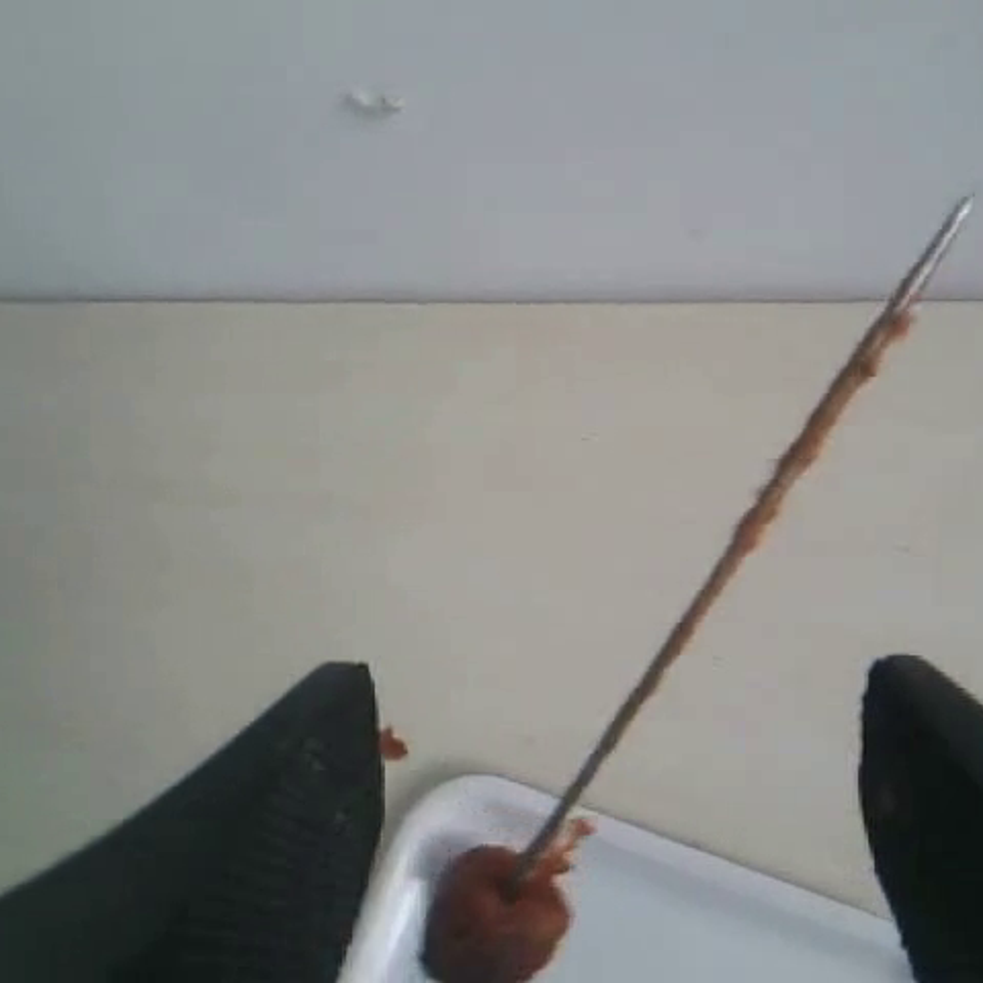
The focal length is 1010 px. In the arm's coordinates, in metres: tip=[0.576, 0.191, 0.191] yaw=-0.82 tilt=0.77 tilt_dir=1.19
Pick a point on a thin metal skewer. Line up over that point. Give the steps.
Thin metal skewer: at (889, 322)
Going straight down, the gripper lands at: (866, 776)
Error right in the image ~ 0.017 m
Error up in the image ~ 0.158 m
Image right, in the arm's axes = (cos(yaw), sin(yaw)) = (cos(-0.82), sin(-0.82)) = (0.682, -0.731)
Image up, in the arm's axes = (-sin(yaw), cos(yaw)) = (0.731, 0.682)
Move = error right * image right + error up * image up = 0.017 * (0.682, -0.731) + 0.158 * (0.731, 0.682) = (0.127, 0.095) m
New position = tip + move = (0.576, 0.191) + (0.127, 0.095) = (0.703, 0.286) m
Length of the move = sqrt(0.127**2 + 0.095**2) = 0.159 m
Lined up already (within 0.02 m)? 0.159 >= 0.02, so no
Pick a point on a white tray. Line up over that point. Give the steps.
White tray: at (666, 912)
Going straight down, the gripper lands at: (866, 776)
Error right in the image ~ -0.064 m
Error up in the image ~ -0.042 m
Image right, in the arm's axes = (cos(yaw), sin(yaw)) = (cos(-0.82), sin(-0.82)) = (0.682, -0.731)
Image up, in the arm's axes = (-sin(yaw), cos(yaw)) = (0.731, 0.682)
Move = error right * image right + error up * image up = -0.064 * (0.682, -0.731) + (-0.042) * (0.731, 0.682) = (-0.074, 0.018) m
New position = tip + move = (0.576, 0.191) + (-0.074, 0.018) = (0.502, 0.209) m
Length of the move = sqrt((-0.074)**2 + 0.018**2) = 0.076 m
Lined up already (within 0.02 m)? 0.076 >= 0.02, so no
